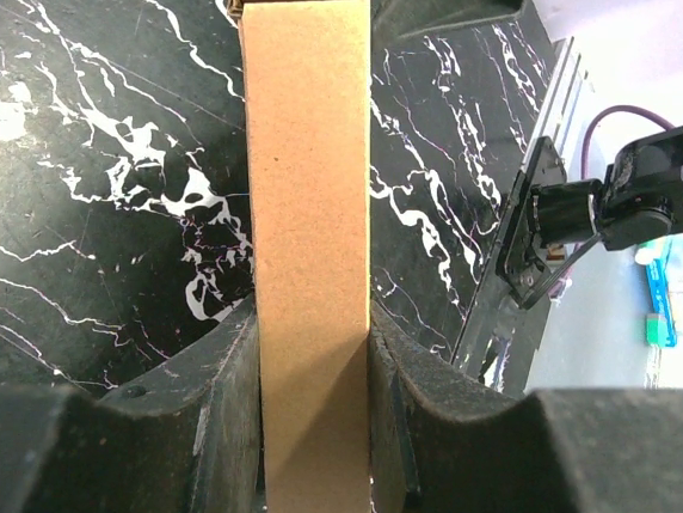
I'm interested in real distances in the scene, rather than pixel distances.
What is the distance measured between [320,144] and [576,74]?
66.2cm

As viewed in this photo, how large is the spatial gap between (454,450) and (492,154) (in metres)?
0.439

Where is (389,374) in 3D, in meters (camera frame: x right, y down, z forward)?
(0.009, 0.023, 0.093)

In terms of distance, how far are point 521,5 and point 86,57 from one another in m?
0.202

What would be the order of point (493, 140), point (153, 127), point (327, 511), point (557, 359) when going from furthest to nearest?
point (557, 359) > point (493, 140) > point (153, 127) > point (327, 511)

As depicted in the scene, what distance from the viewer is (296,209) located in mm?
112

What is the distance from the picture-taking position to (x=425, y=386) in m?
0.081

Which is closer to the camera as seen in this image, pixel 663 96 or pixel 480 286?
pixel 480 286

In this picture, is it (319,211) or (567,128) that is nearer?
(319,211)

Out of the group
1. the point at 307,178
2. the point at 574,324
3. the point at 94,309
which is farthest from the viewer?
the point at 574,324

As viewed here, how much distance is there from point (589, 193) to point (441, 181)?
166 mm

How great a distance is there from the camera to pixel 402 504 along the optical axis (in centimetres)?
7.8

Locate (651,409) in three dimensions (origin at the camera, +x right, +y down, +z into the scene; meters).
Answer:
(0.022, 0.011, 0.034)

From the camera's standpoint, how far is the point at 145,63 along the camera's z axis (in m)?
0.213

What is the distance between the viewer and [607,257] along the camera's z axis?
68.3cm

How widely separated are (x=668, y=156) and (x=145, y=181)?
0.414m

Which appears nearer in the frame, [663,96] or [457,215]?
[457,215]

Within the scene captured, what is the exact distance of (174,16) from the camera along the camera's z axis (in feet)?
0.740

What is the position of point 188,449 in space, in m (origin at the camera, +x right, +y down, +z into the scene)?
(-0.021, 0.026, 0.062)

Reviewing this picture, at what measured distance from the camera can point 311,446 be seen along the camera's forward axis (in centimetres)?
12.5

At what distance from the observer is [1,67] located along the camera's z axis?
0.172 m

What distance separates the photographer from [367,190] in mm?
112

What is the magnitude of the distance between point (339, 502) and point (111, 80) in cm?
19.2
